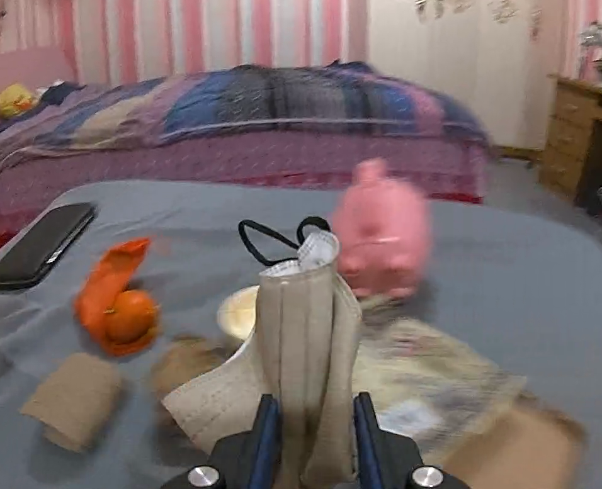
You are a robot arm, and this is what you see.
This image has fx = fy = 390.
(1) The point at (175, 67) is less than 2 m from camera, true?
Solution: No
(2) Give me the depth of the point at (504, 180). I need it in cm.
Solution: 214.8 cm
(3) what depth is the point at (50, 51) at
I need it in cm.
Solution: 229.3 cm
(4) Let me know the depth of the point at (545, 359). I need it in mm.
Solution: 219 mm
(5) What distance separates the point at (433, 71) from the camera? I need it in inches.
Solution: 92.0 in
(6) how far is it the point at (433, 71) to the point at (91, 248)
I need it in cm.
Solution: 255.1 cm
